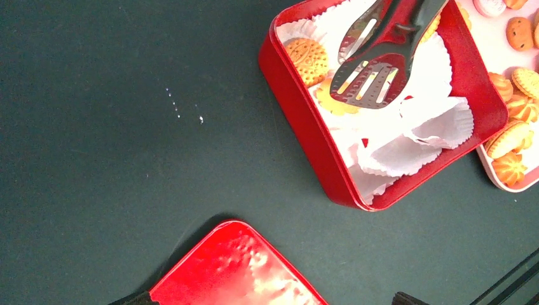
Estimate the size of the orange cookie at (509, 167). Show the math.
Physical span: about 3.6 cm
Opposite edges: (504, 155), (517, 182)
Span in pixels = sqrt((517 - 504)^2 + (182 - 155)^2) = 30 px
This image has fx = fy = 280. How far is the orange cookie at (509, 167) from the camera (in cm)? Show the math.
Distance = focal length * physical span / span in pixels = 280 * 3.6 / 30 = 33.6 cm
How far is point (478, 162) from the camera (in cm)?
32.0
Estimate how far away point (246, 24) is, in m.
0.272
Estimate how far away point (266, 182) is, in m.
0.265
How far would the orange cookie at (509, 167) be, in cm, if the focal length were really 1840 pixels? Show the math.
Distance = focal length * physical span / span in pixels = 1840 * 3.6 / 30 = 220.8 cm
